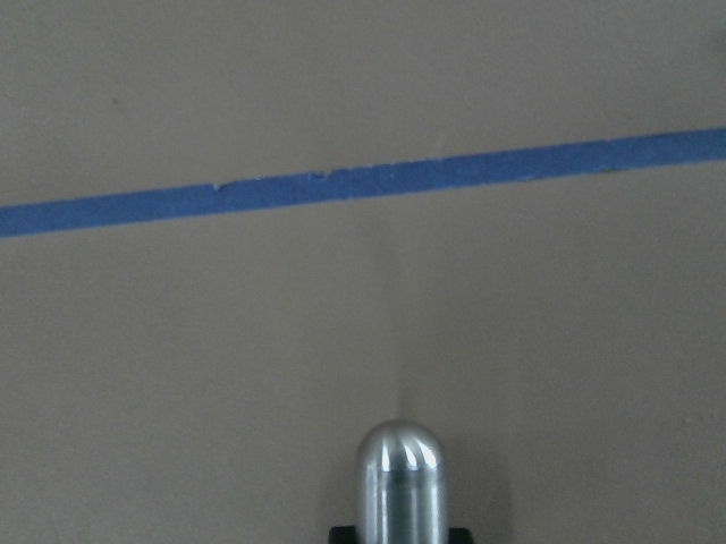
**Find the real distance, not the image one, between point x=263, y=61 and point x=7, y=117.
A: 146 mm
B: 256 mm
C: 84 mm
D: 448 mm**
C

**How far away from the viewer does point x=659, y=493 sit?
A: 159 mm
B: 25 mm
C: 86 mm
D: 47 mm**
A

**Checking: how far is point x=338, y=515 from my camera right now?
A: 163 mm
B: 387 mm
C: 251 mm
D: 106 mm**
A

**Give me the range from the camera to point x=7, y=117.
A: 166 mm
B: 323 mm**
A

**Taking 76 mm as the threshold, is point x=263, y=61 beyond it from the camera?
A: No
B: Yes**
B

